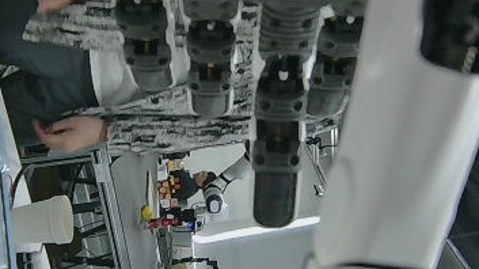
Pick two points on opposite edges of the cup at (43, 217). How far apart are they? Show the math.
True size: about 6.8 cm
Endpoints: (43, 201), (43, 242)
Size in the image = 242 - 201 = 41 px
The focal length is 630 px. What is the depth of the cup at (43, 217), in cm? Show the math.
Distance = focal length * true size / size in the image = 630 * 6.8 / 41 = 104.5 cm
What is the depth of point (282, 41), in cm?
18.8
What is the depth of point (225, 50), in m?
0.189
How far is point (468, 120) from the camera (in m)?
0.078
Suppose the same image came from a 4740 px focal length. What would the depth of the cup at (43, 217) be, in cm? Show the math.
Distance = focal length * true size / size in the image = 4740 * 6.8 / 41 = 786.1 cm
